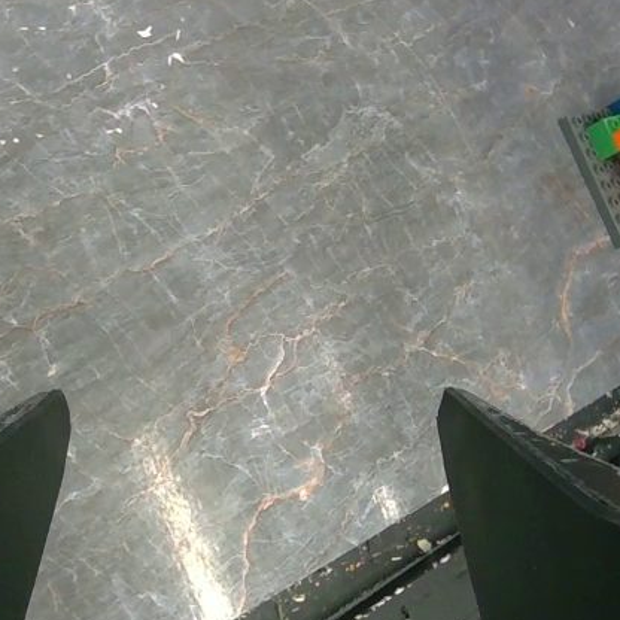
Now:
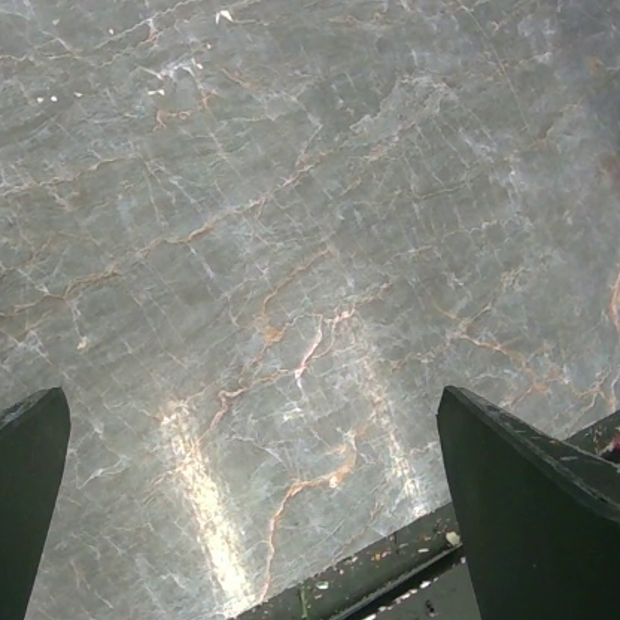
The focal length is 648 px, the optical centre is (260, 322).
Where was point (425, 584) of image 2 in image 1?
[399, 591]
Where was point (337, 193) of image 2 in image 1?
[292, 218]
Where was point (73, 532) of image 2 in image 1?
[50, 556]
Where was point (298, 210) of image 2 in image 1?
[255, 236]
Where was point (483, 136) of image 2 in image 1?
[428, 160]
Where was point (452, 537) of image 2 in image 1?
[423, 544]
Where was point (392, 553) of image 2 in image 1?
[366, 563]
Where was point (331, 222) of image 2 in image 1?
[288, 246]
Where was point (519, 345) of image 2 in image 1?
[475, 354]
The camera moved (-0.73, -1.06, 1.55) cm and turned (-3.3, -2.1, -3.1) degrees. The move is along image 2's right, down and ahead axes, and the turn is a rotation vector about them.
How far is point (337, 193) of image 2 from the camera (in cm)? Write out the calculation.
Same point in image 1: (292, 218)
Lens distortion: small
Corrected for the turn = (292, 218) rotated by (3.3, 2.1, 3.1) degrees = (323, 182)
Disparity in x = 323 − 337 = -14 px
Pixels from centre = 323 − 260 = 63 px
Depth = (focal length × move right − pixels from centre × move ahead) / disparity = (648 × (-0.73) − 63 × 1.55) / (-14) = (-473.04 − 97.65) / (-14) = -570.69 / (-14) = 40.8 cm
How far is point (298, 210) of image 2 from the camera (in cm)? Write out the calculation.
Same point in image 1: (255, 236)
Lens distortion: small
Corrected for the turn = (255, 236) rotated by (3.3, 2.1, 3.1) degrees = (285, 198)
Disparity in x = 285 − 298 = -13 px
Pixels from centre = 285 − 260 = 25 px
Depth = (focal length × move right − pixels from centre × move ahead) / disparity = (648 × (-0.73) − 25 × 1.55) / (-13) = (-473.04 − 38.75) / (-13) = -511.79 / (-13) = 39.4 cm
